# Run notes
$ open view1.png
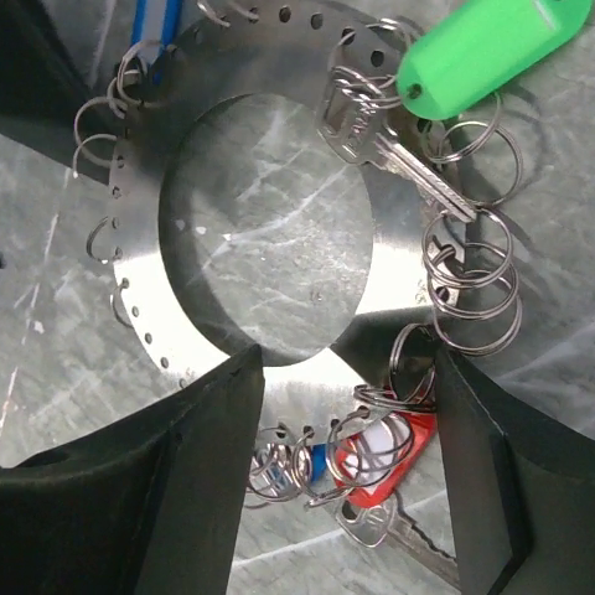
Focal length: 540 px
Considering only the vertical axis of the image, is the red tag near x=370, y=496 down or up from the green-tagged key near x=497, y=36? Down
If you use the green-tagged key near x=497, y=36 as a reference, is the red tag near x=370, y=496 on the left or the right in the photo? Left
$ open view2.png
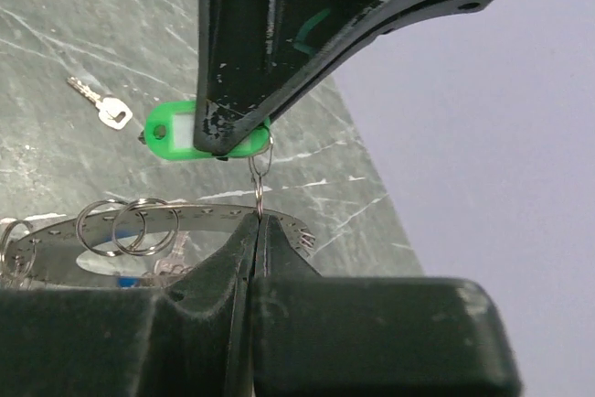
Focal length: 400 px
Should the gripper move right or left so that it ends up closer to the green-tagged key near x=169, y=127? Left
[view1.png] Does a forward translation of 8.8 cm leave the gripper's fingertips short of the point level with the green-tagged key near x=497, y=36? No
